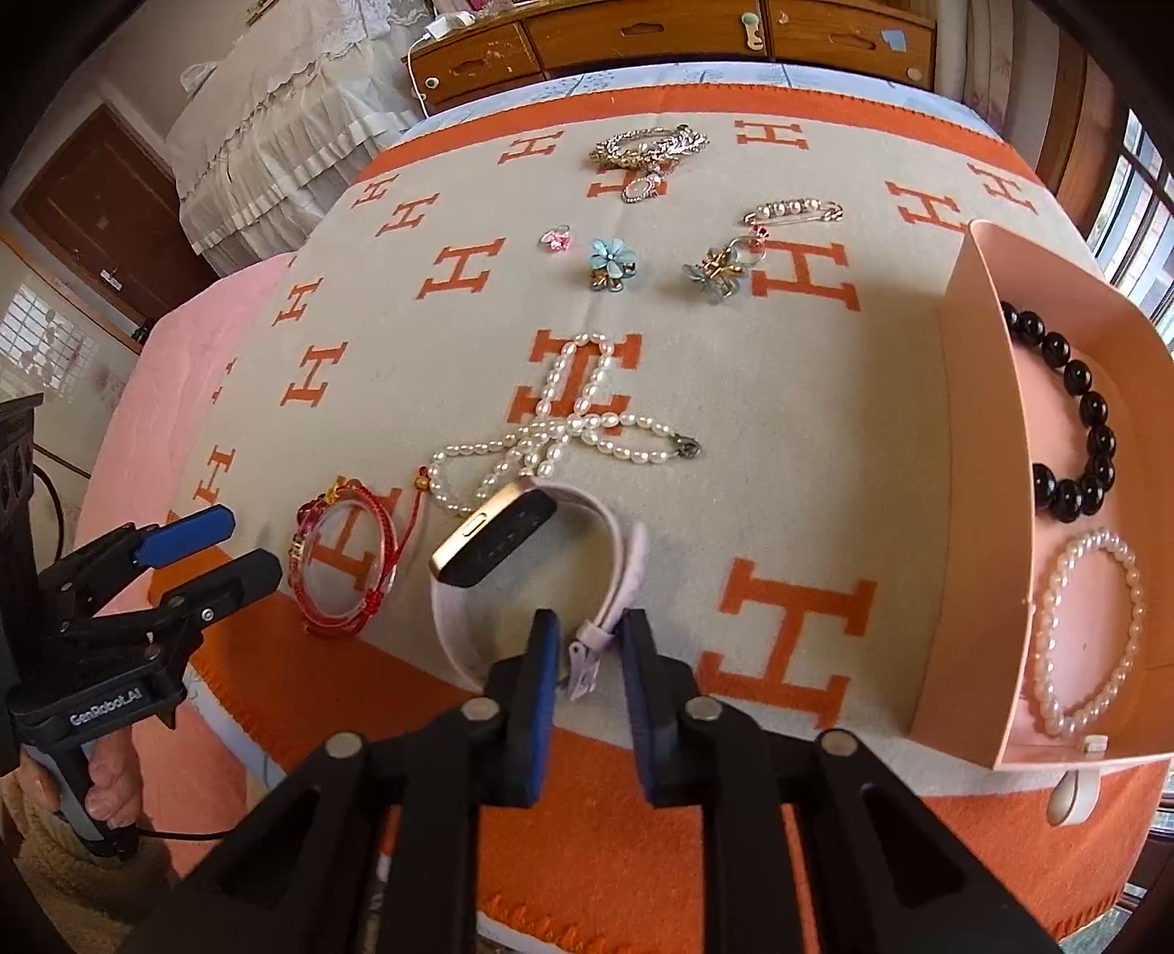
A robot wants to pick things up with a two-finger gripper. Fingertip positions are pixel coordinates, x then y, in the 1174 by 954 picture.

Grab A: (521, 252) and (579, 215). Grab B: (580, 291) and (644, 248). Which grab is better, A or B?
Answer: B

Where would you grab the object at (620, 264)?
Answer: [[572, 283], [663, 258]]

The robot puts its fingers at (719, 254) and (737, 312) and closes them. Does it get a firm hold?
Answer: Yes

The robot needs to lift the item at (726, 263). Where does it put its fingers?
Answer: [[707, 251], [732, 318]]

